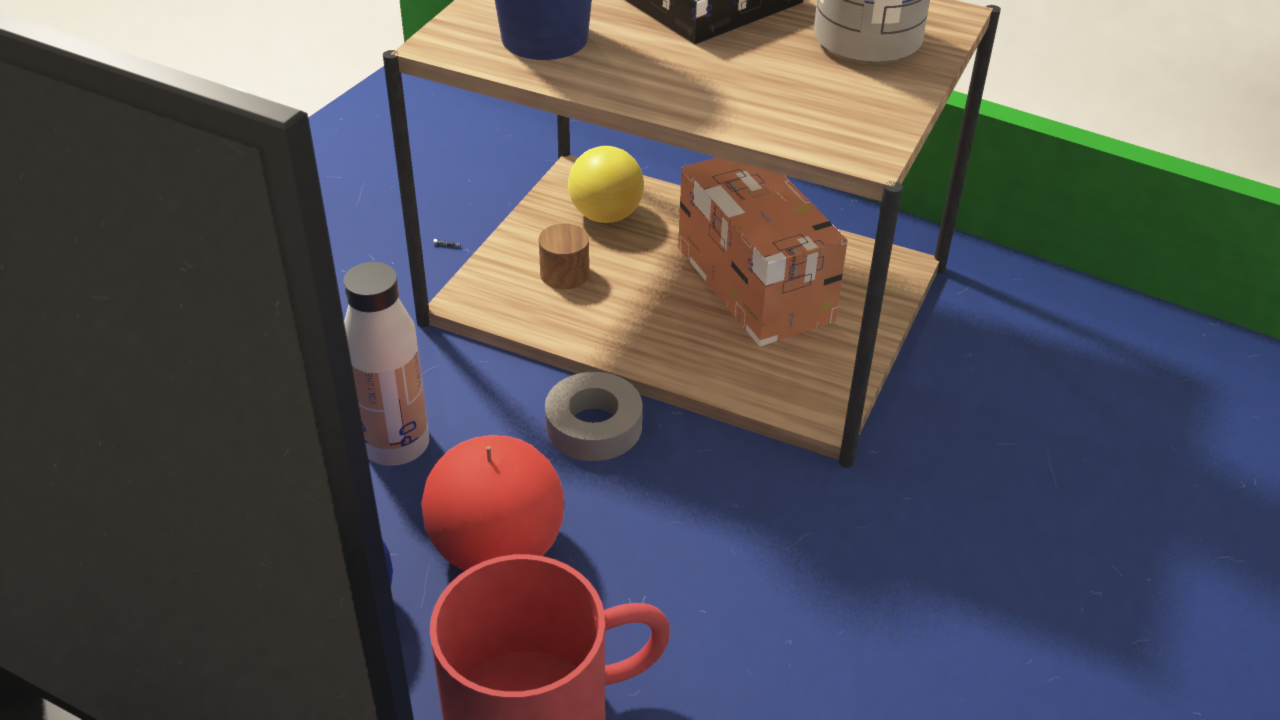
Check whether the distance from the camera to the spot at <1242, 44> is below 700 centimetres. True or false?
true
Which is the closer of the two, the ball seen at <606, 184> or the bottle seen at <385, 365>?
bottle
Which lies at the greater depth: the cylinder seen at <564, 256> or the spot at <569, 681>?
cylinder seen at <564, 256>
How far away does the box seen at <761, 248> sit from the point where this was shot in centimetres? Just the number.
88.3
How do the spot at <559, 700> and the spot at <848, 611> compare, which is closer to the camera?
spot at <559, 700>
